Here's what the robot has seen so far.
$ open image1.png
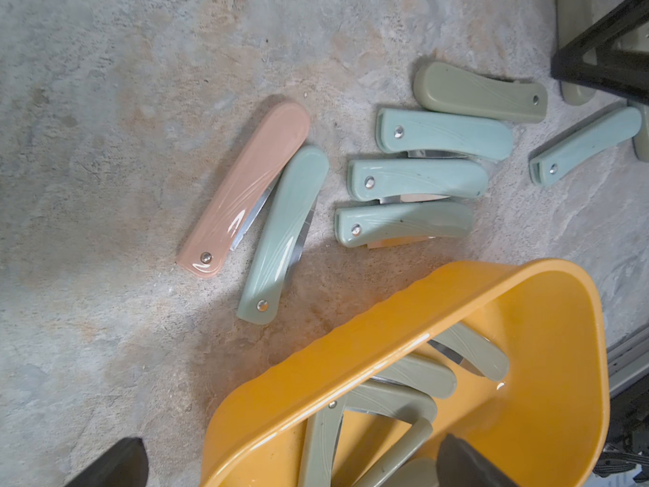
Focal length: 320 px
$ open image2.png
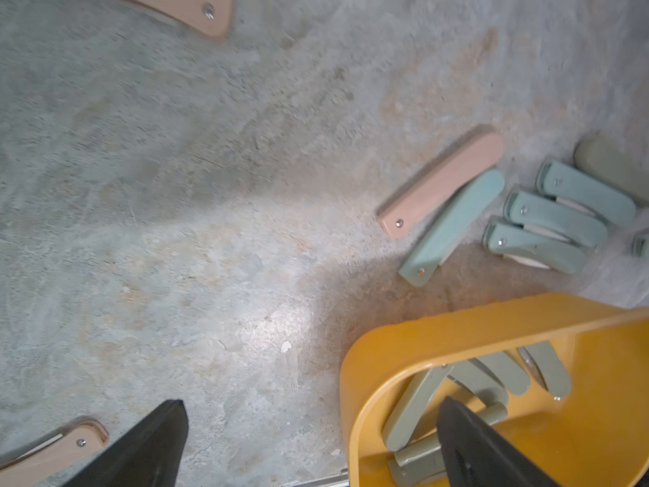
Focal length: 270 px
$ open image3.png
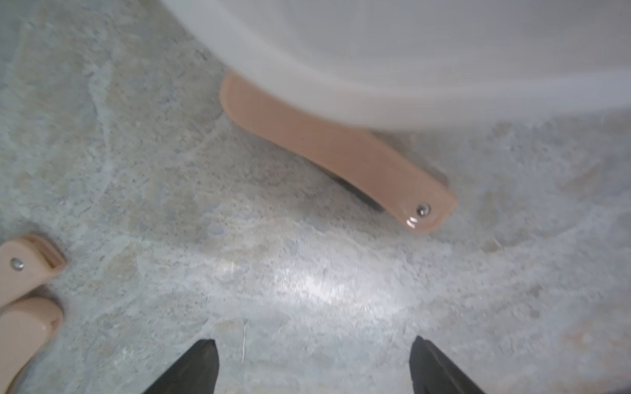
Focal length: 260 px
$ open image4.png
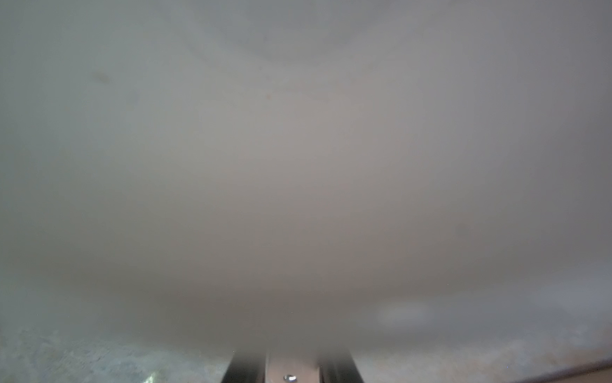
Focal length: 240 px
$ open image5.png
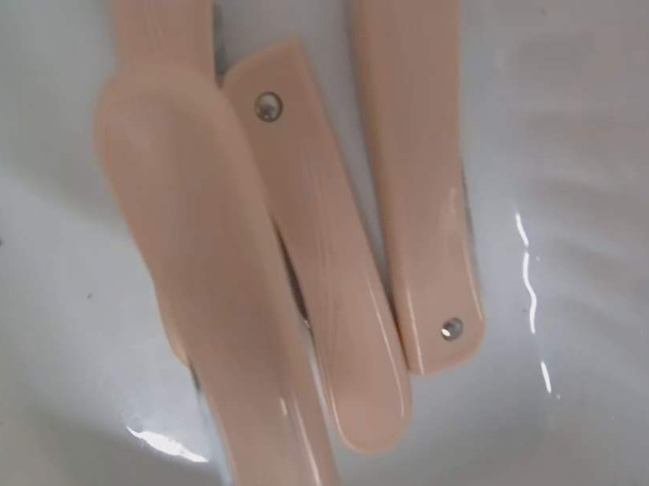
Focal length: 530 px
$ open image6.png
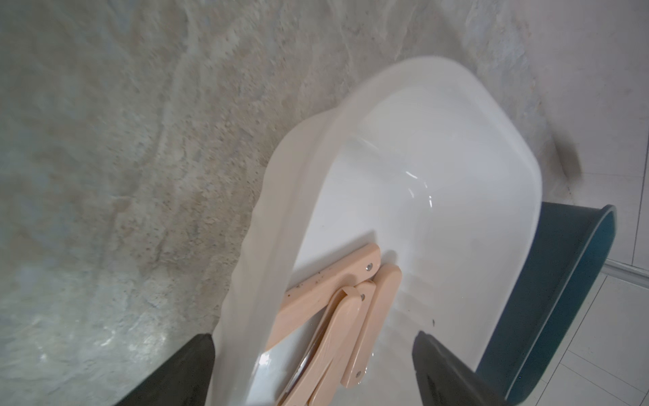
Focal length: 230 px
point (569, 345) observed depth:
0.625 m
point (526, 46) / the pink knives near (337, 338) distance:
0.262 m
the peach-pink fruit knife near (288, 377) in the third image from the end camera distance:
0.112 m
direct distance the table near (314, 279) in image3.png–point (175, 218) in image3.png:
0.068 m
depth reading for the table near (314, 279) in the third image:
0.122 m
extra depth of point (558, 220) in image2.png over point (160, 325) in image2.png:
0.041 m
